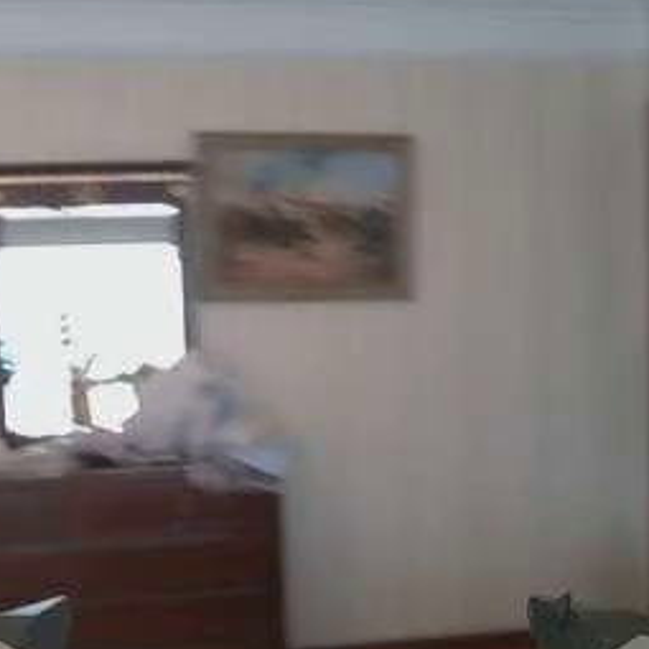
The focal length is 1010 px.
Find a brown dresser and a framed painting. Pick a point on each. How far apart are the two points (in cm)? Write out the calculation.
Brown dresser: at (161, 563), depth ≈ 317.4 cm
Framed painting: at (304, 215), depth ≈ 366.3 cm
Offset in the image plane ≈ 127.7 cm
Depth offset = 366.3 − 317.4 = 48.9 cm
Distance = √(offset in the image plane² + depth offset²) = √(127.7² + 48.9²) = 136.7 cm
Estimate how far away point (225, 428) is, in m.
3.212
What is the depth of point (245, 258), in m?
3.639
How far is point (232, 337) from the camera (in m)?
3.656
